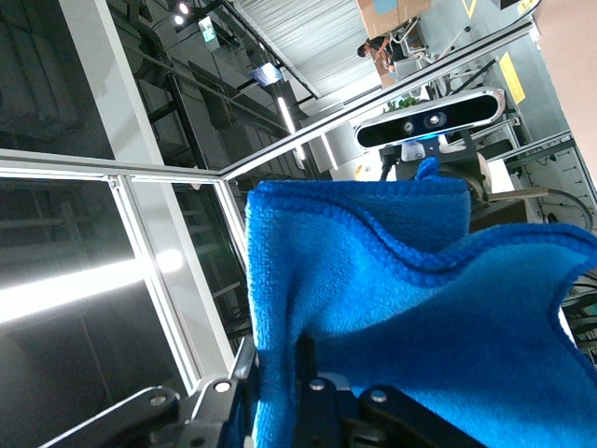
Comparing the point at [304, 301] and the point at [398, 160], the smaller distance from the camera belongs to the point at [304, 301].
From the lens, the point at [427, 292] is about 12.6 cm away.
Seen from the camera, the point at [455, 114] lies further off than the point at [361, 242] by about 13.3 cm.
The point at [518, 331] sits 13.7 cm from the camera.
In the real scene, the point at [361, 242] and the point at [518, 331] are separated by 7.2 cm, point to point.
